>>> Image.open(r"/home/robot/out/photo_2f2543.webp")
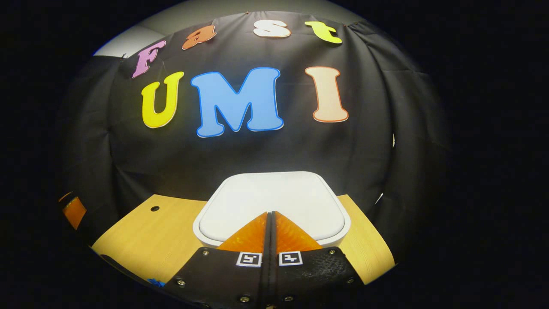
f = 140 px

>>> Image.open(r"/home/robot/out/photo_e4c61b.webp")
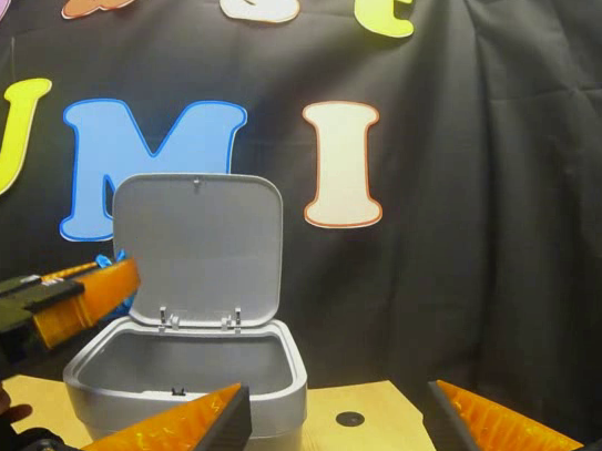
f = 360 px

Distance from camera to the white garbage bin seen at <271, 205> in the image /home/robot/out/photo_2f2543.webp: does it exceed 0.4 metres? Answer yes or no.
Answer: No
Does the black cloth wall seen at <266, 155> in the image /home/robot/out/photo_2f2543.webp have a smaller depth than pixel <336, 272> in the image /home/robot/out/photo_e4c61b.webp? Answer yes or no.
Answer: Yes
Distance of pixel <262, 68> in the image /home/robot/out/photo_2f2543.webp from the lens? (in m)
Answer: 0.423
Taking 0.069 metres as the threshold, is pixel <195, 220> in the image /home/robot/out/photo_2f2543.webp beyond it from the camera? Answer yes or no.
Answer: Yes
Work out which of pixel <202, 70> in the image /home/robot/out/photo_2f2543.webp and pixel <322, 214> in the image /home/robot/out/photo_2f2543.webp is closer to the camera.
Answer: pixel <322, 214> in the image /home/robot/out/photo_2f2543.webp
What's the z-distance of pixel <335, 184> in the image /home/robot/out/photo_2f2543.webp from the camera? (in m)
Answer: 0.585
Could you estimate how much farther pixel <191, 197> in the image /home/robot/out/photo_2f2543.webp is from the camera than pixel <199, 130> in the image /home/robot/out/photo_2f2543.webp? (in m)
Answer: 0.096
